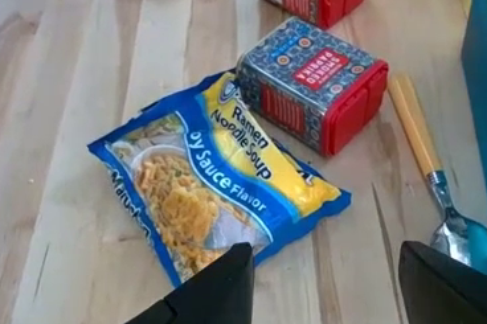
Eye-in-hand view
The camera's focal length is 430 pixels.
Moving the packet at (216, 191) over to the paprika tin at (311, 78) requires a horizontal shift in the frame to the right.
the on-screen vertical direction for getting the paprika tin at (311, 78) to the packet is down
